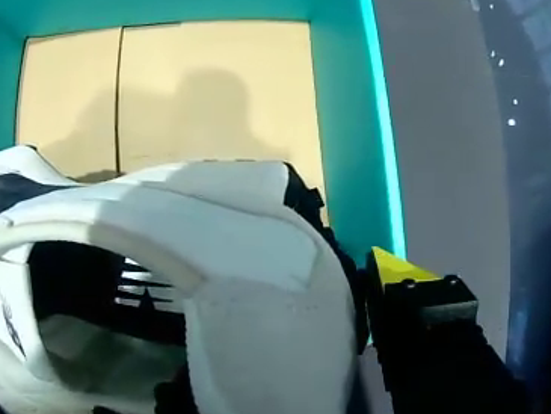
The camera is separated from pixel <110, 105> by 28.9 cm.
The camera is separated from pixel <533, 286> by 41.8 cm.
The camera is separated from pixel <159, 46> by 29.0 cm.
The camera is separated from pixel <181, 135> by 30.4 cm.
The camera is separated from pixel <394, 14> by 33.1 cm.
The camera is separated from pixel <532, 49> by 37.4 cm.
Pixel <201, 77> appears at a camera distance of 30.1 cm.
